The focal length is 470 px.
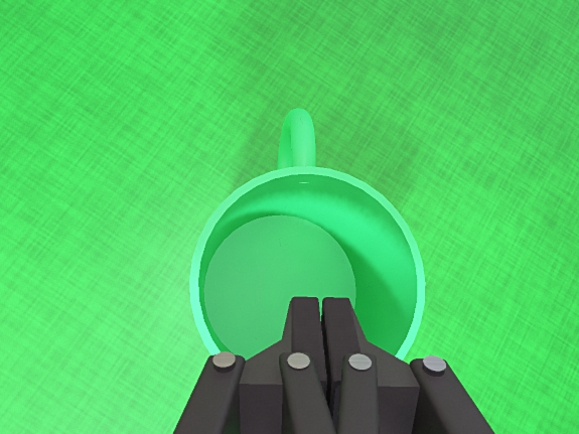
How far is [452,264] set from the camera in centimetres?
26.7

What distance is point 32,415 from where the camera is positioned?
0.22m

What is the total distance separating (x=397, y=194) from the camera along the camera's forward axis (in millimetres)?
270

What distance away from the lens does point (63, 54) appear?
0.26m

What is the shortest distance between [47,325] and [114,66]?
0.461 ft

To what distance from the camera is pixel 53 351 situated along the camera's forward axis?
0.23 meters

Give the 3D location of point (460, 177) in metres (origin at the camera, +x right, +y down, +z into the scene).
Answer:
(0.101, -0.023, 0.279)

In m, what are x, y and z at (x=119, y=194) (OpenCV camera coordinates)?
(-0.089, -0.012, 0.247)

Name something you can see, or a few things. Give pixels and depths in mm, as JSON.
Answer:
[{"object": "mug", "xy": [304, 254], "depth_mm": 252}]

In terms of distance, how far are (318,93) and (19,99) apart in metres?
0.16

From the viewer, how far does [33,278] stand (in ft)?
0.76

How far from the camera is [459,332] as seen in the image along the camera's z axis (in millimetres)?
260

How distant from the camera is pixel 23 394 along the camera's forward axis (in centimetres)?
22.2

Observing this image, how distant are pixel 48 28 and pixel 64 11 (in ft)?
0.04

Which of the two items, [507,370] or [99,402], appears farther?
[507,370]

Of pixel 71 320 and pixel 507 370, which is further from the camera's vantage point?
pixel 507 370

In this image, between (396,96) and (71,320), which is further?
(396,96)

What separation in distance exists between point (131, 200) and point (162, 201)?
16 mm
